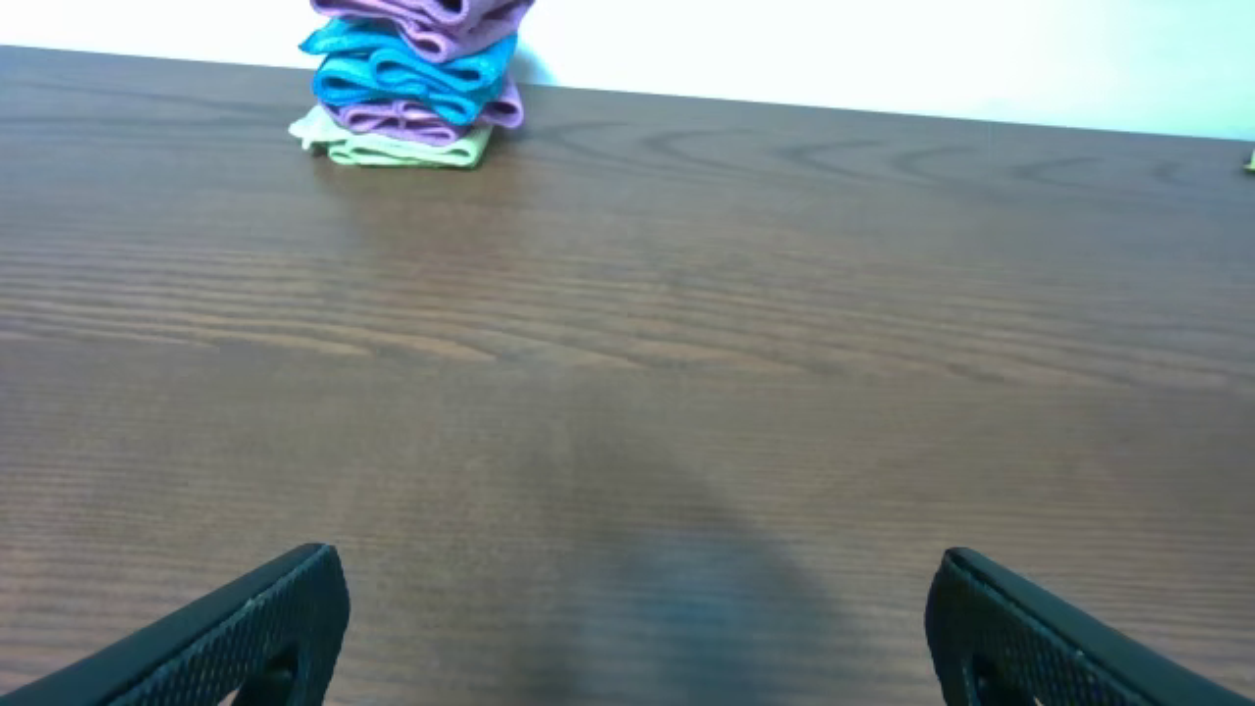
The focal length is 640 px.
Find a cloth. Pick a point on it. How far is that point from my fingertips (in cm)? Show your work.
Where the fingertips would meet: at (625, 579), depth: about 9.5 cm
Cloth: at (367, 150), depth: about 43.7 cm
Forward = object depth - fingertip depth = 43.7 - 9.5 = 34.2 cm
Right of the fingertips: about -18.2 cm
Down from the fingertips: about -17.5 cm
Total distance = sqrt(forward^2 + right^2 + down^2) = sqrt(34.2^2 + (-18.2)^2 + (-17.5)^2) = 42.5 cm
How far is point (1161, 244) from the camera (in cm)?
46.0
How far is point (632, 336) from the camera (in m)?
0.341
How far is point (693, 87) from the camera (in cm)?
59.2
